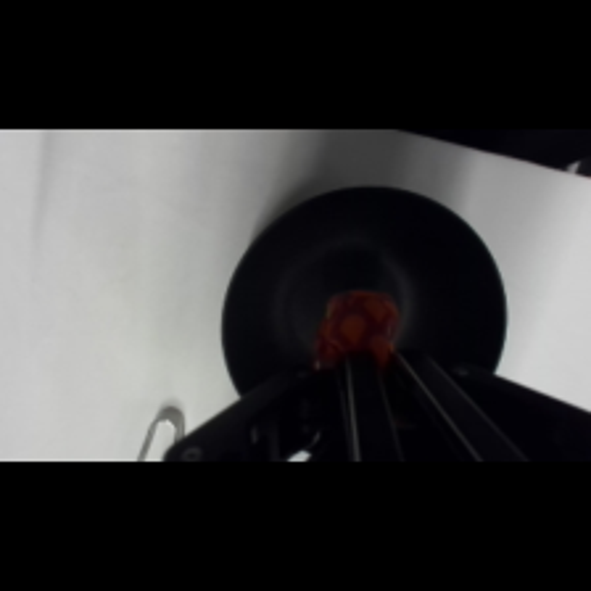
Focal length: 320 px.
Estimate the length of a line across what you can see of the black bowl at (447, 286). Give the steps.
Actual span ≈ 16.8 cm
Edges: (227, 296), (498, 273)
Span in the image = √((498 - 227)² + (296 - 273)²) = 272 px
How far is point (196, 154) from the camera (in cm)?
22.7
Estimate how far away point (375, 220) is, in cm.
21.7
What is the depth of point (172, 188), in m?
0.231
